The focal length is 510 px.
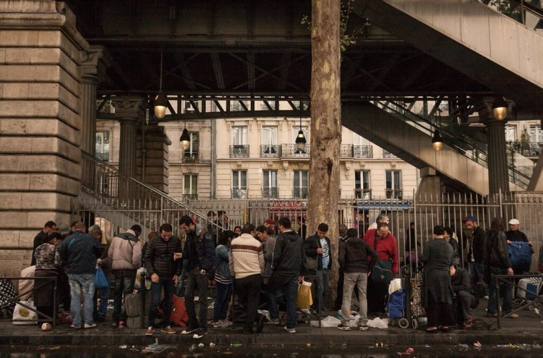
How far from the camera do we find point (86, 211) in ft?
44.9

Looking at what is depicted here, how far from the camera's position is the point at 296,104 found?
46.2 m

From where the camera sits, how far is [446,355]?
7.55m

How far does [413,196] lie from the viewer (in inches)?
537

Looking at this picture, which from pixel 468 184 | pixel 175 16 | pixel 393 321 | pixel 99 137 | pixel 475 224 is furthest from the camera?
pixel 99 137

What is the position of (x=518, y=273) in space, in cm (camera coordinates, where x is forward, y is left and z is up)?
(1037, -500, -190)

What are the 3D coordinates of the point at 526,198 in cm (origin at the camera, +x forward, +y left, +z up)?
(1371, -683, -53)

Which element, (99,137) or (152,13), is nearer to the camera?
(152,13)

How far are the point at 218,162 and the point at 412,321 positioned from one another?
121 ft

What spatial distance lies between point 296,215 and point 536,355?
23.1ft

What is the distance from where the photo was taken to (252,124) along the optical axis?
4538cm

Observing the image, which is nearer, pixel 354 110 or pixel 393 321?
pixel 393 321

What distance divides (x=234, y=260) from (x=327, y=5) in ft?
19.0

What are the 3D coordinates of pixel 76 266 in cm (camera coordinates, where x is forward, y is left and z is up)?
(866, 329, -147)

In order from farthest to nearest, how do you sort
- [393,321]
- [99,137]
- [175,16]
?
[99,137]
[175,16]
[393,321]

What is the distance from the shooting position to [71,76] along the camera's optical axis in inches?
504

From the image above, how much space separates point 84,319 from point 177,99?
51.6 ft

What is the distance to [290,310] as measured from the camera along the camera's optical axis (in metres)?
8.52

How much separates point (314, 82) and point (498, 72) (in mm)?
6104

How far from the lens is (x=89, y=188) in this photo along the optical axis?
47.0 feet

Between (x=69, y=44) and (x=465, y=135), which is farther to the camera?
(x=465, y=135)

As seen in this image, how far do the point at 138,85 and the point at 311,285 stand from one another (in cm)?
1430

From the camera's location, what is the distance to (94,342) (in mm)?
8172
